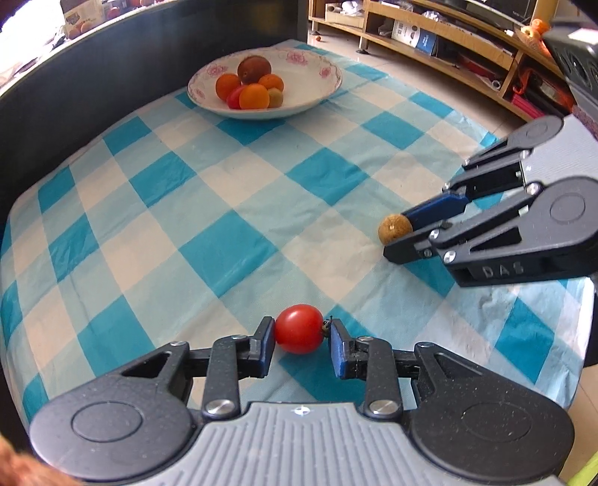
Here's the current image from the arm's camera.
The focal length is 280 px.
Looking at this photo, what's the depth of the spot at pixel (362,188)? 23.1 centimetres
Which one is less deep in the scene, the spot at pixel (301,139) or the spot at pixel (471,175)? the spot at pixel (471,175)
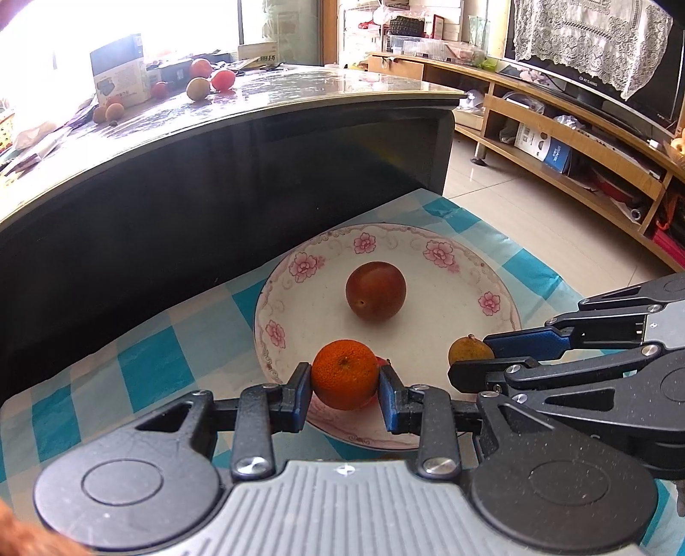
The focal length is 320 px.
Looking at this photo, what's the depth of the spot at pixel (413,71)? 121.0 centimetres
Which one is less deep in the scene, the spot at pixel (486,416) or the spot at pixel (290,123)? the spot at pixel (486,416)
